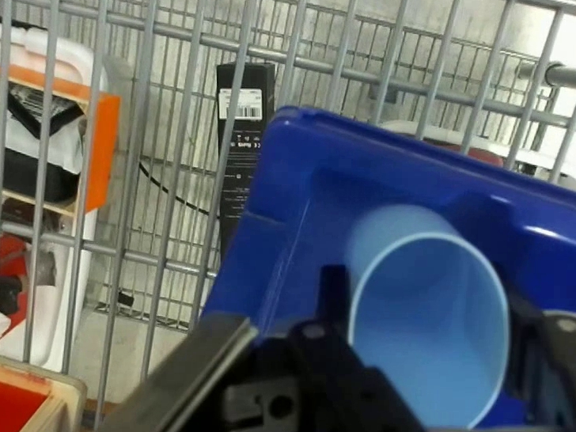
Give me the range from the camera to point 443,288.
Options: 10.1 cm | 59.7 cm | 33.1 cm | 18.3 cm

18.3 cm

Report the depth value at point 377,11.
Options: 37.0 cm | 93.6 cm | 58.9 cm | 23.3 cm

93.6 cm

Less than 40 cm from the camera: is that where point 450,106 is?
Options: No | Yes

No

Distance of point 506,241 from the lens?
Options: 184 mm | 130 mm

184 mm

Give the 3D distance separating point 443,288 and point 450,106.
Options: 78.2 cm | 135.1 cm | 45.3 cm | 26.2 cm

78.2 cm

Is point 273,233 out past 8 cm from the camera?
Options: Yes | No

Yes

